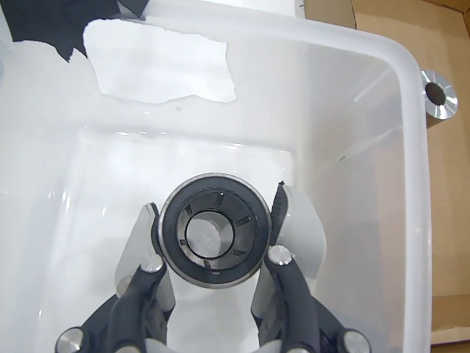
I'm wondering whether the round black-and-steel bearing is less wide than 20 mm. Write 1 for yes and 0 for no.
0
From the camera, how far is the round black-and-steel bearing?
105 mm.
